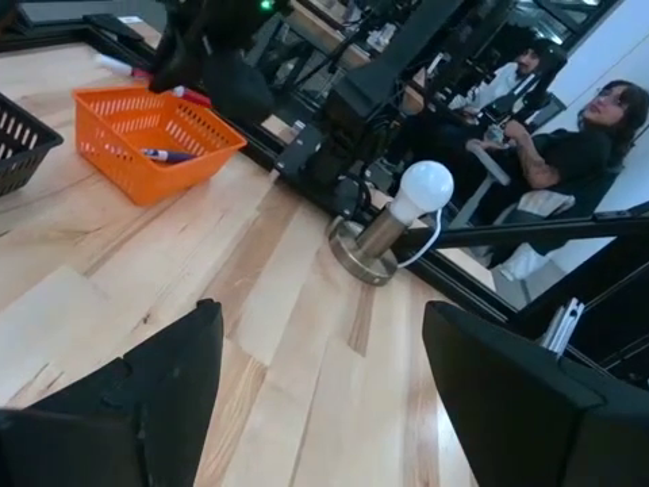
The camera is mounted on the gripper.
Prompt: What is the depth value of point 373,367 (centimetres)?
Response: The camera is 43.3 cm from point 373,367.

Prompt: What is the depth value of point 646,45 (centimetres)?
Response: The camera is 347.3 cm from point 646,45.

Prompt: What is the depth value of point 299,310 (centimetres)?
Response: The camera is 42.7 cm from point 299,310.

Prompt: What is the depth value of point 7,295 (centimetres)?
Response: The camera is 26.5 cm from point 7,295.

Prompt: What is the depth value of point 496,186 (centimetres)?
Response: The camera is 198.0 cm from point 496,186.

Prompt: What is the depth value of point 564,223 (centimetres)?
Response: The camera is 55.6 cm from point 564,223.

